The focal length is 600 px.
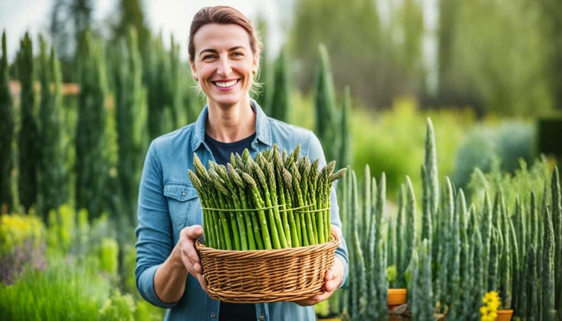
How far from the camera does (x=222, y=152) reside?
7.74 feet

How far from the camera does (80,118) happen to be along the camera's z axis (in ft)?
20.7

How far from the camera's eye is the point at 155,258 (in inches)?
88.0

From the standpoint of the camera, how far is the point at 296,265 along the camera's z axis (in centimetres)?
192

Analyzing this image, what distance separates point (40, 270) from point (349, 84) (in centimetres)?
2572

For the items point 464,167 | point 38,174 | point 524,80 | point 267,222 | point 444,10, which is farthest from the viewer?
point 444,10

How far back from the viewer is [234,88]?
2.18 m

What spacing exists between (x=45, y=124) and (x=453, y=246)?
14.2ft

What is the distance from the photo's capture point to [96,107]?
248 inches

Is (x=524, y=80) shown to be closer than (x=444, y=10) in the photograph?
Yes

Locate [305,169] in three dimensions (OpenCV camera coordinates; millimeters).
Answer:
(83, 32, 2043)

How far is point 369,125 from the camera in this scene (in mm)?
14133

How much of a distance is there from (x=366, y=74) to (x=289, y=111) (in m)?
22.7

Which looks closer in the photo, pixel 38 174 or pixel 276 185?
pixel 276 185

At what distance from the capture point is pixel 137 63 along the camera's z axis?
20.2ft

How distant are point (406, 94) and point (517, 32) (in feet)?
25.4

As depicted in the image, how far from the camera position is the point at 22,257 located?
4.69m

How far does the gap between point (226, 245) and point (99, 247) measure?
12.6ft

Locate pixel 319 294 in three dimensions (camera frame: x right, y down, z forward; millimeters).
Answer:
(129, 453, 2023)

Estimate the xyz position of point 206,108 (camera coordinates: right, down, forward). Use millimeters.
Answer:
(-300, -207, 2400)

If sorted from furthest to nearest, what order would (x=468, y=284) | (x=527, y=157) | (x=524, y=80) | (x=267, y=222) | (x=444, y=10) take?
(x=444, y=10)
(x=524, y=80)
(x=527, y=157)
(x=468, y=284)
(x=267, y=222)

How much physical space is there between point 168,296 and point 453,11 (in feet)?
85.4

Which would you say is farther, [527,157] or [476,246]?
[527,157]
